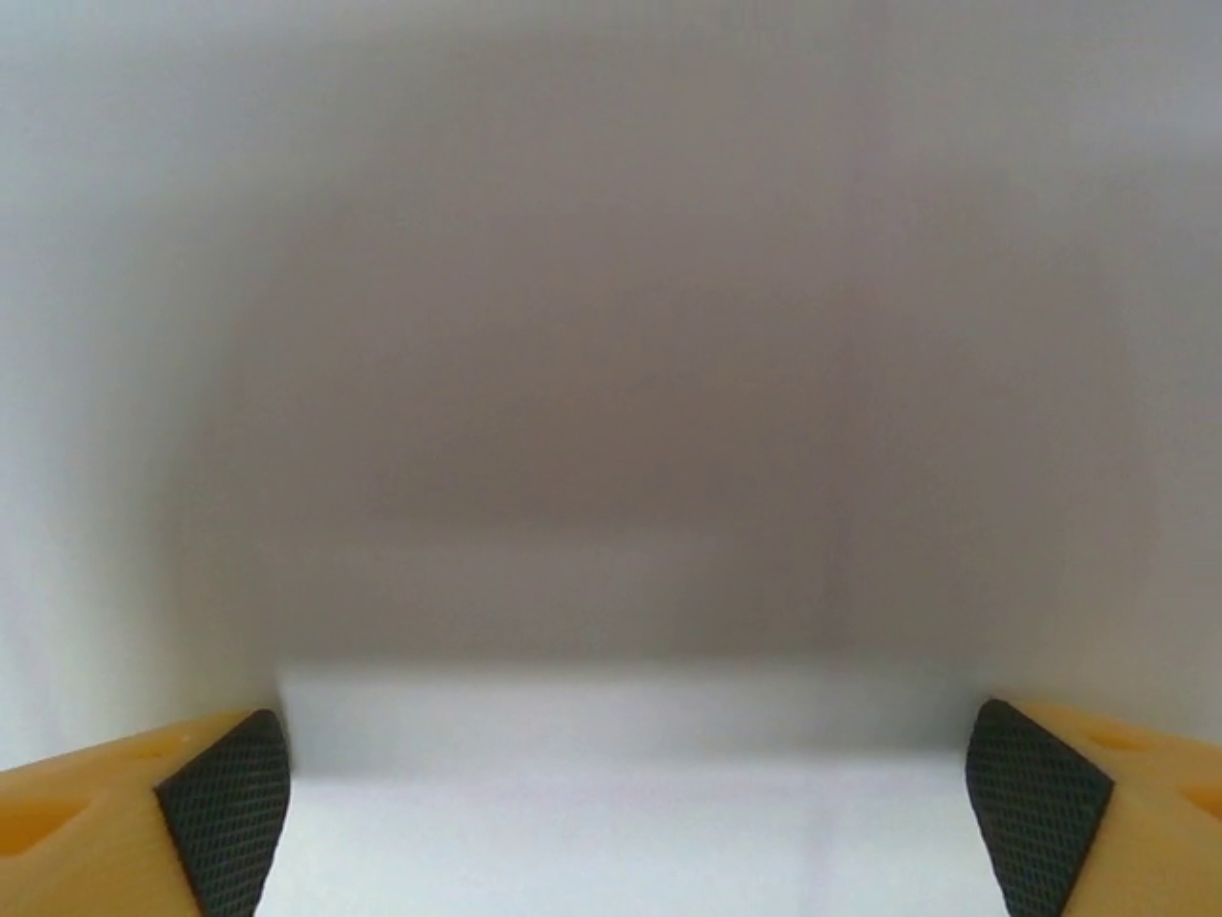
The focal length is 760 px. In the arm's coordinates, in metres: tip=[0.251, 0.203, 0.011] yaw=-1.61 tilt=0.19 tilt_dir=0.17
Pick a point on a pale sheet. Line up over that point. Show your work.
Pale sheet: at (611, 824)
Where the gripper would land: (627, 729)
Error right in the image ≈ -0.002 m
Error up in the image ≈ -0.016 m
Image right, in the arm's axes = (cos(yaw), sin(yaw)) = (cos(-1.61), sin(-1.61)) = (-0.039, -0.999)
Image up, in the arm's axes = (-sin(yaw), cos(yaw)) = (0.999, -0.039)
Move = error right * image right + error up * image up = -0.002 * (-0.039, -0.999) + (-0.016) * (0.999, -0.039) = (-0.016, 0.003) m
New position = tip + move = (0.251, 0.203) + (-0.016, 0.003) = (0.235, 0.206) m
Distance to move = sqrt((-0.016)^2 + 0.003^2) = 0.016 m
Lined up before the move (within 0.02 m)? 0.016 < 0.02, so yes
